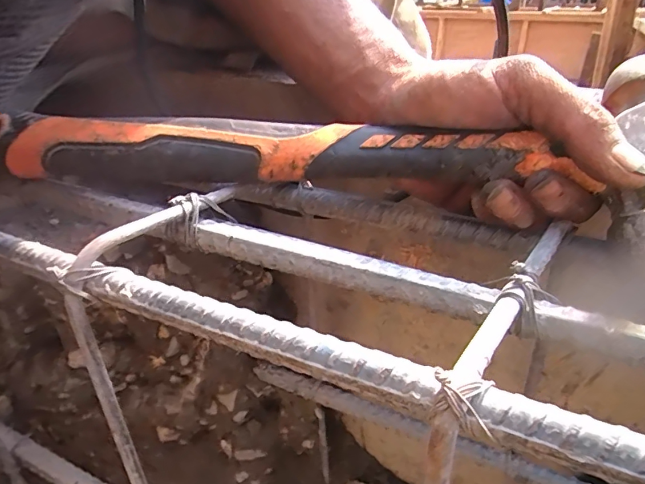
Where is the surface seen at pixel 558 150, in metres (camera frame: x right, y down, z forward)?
(0.100, -0.039, 0.181)

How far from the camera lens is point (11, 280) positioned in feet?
1.136

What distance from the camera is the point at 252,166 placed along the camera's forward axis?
9.05 inches

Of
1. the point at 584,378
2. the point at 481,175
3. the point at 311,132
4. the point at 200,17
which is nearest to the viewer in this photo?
the point at 481,175

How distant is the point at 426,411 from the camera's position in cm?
12.6

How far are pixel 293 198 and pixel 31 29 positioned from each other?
5.62 inches

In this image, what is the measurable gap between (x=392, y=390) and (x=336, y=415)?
327 millimetres

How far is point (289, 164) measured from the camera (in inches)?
8.67

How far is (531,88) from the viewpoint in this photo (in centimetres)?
17.5

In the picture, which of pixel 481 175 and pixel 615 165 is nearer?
pixel 615 165

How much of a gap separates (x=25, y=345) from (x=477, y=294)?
0.365 meters

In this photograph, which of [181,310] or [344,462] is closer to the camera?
[181,310]

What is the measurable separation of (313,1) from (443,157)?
12.1cm

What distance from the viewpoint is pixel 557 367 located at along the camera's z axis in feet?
0.975

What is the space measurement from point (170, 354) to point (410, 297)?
0.262m

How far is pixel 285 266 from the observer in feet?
0.645

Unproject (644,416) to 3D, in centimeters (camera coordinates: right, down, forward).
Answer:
(20.5, 11.1, 26.6)

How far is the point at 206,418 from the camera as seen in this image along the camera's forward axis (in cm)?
37.6

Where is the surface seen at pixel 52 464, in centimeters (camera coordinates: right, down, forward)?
(-18.3, 15.2, 32.2)

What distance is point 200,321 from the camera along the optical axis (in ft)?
0.541

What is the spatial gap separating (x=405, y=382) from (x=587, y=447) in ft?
0.162

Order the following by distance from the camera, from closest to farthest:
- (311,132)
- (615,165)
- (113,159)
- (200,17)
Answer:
(615,165), (311,132), (113,159), (200,17)

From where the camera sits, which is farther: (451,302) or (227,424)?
(227,424)
